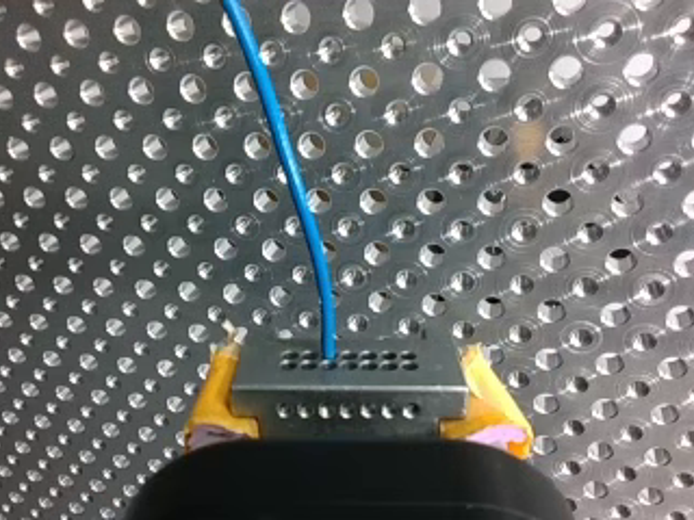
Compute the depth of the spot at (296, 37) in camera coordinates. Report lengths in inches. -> About 8.2 in.
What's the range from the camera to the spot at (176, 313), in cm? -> About 27.5 cm.
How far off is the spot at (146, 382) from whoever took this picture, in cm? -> About 29.6 cm.
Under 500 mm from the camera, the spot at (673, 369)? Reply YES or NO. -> YES.
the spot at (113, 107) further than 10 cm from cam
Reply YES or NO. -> YES.
